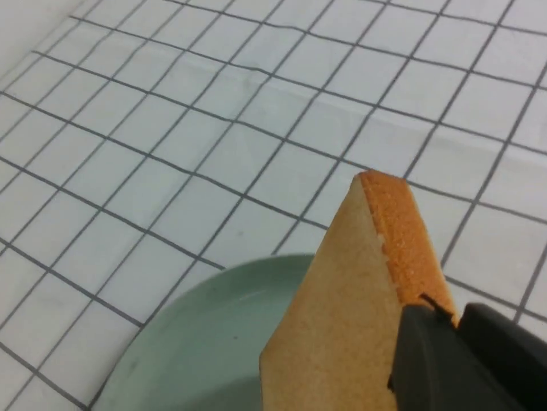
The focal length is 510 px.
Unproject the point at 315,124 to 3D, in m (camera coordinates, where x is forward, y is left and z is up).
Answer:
(0.391, -0.032, 0.061)

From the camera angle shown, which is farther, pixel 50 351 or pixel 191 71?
pixel 191 71

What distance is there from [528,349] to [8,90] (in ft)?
1.63

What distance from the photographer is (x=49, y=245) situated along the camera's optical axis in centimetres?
36.1

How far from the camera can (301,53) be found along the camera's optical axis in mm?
447

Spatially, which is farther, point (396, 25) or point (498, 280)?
point (396, 25)

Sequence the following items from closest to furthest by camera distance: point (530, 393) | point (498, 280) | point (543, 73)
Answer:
point (530, 393) → point (498, 280) → point (543, 73)

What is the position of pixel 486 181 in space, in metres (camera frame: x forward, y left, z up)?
(0.332, -0.133, 0.015)

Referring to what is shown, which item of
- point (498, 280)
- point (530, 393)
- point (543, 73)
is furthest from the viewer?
point (543, 73)

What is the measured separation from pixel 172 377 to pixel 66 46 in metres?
0.37

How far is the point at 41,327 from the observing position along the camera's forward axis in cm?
32.0

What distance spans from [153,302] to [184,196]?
85 millimetres

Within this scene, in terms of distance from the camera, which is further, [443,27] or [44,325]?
[443,27]

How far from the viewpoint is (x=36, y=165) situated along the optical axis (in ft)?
1.36

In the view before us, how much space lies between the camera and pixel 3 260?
358mm

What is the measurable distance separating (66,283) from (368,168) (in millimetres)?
218

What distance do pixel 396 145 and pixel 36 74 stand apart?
34.6cm

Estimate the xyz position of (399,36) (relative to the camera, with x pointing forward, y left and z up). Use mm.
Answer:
(439, -105, 141)

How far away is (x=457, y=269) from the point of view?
11.68 inches

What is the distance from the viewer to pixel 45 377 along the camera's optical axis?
0.975 ft

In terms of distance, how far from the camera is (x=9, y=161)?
0.42 metres

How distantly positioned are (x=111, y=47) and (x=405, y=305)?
464 millimetres

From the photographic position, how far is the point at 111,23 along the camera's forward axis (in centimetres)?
51.7
